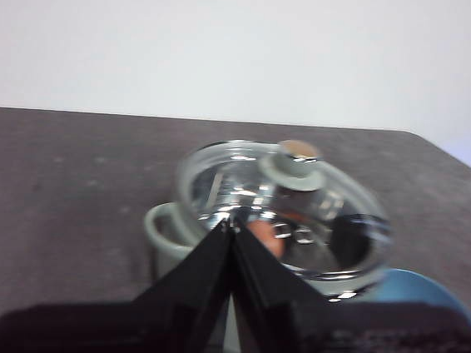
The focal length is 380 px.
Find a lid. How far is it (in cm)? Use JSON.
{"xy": [320, 223], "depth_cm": 49.4}
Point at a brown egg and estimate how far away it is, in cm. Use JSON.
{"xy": [261, 228], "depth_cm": 45.5}
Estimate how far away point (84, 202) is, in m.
0.538
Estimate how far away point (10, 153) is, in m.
0.605
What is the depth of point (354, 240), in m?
0.444
